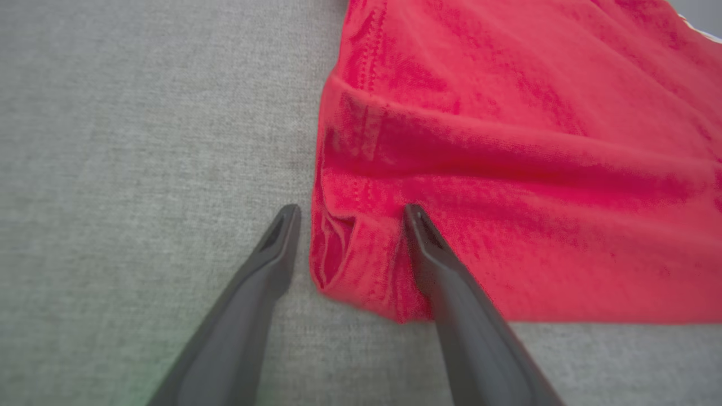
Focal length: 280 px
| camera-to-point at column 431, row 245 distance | 8 centimeters |
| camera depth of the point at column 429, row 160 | 10 centimeters |
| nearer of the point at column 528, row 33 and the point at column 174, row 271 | the point at column 174, row 271 |
